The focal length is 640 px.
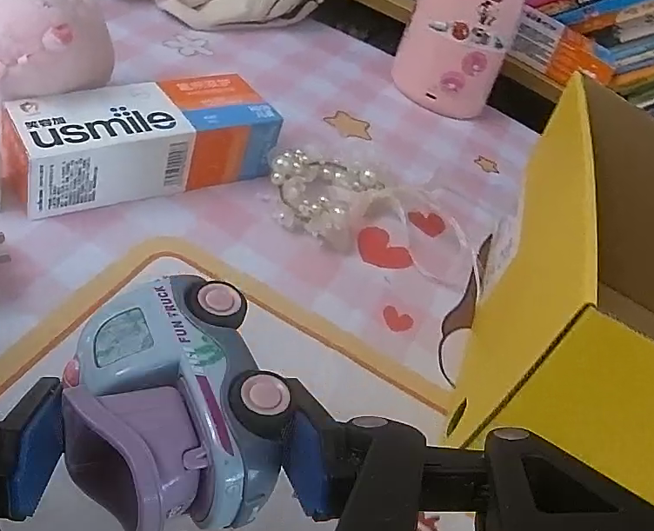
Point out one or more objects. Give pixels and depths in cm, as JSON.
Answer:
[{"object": "pink plush", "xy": [44, 48], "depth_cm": 28.2}, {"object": "toothpaste box", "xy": [140, 143], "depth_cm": 30.7}, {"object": "yellow box", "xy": [649, 356], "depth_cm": 18.4}, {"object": "toy truck", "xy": [179, 400], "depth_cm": 12.1}]

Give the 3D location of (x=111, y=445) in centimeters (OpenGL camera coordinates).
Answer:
(-3.8, -3.3, -11.1)

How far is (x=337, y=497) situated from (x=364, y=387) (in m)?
0.194

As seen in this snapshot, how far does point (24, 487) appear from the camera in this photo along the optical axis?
0.295ft

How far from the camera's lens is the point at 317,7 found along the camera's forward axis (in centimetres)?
59.8

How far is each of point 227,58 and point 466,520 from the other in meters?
0.370

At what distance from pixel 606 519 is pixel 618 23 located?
60.8 cm

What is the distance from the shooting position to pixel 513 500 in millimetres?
77

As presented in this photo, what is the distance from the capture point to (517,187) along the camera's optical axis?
47.1 centimetres

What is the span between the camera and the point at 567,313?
19.7cm

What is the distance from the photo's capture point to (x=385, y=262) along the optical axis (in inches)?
14.13

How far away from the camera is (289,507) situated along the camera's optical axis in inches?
9.37

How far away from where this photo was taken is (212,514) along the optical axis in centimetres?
11.8

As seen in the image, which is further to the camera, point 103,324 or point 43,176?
point 43,176

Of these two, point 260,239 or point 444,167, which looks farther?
point 444,167

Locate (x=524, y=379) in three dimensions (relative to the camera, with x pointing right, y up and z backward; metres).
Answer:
(0.068, -0.038, -0.210)

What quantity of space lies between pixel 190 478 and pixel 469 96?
45.4 cm

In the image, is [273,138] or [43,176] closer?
[43,176]
